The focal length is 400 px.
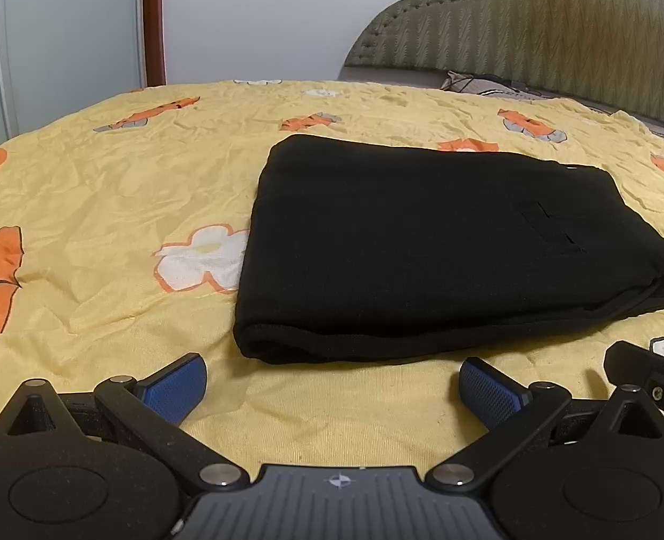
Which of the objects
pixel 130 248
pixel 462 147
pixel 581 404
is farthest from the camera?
pixel 462 147

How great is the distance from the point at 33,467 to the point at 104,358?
0.097 meters

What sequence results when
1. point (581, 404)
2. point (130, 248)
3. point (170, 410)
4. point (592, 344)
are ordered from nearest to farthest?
point (581, 404)
point (170, 410)
point (592, 344)
point (130, 248)

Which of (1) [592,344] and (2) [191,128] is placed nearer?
(1) [592,344]

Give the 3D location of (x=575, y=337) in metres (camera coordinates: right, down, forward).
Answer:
(0.117, 0.033, 0.164)

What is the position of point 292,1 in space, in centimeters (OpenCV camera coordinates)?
(-15.3, -100.9, 126.0)

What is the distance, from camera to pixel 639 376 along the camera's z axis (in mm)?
115

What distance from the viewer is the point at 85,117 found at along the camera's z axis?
0.525 meters

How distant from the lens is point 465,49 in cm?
126.1

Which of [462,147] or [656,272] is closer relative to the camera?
[656,272]

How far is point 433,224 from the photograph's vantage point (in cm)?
19.8

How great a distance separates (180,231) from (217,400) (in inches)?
5.01

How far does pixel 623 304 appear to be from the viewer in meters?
0.166

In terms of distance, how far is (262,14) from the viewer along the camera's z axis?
1290mm

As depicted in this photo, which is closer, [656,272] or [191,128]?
[656,272]

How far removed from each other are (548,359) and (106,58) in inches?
58.97

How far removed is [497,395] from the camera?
10.3cm

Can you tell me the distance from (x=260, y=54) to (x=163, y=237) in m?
1.421

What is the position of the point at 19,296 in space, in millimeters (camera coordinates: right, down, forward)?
(-171, 15, 169)

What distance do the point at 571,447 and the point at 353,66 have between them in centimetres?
152.6

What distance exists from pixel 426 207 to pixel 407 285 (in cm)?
7.1

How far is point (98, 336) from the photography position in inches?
5.95

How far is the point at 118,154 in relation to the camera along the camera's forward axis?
1.191ft
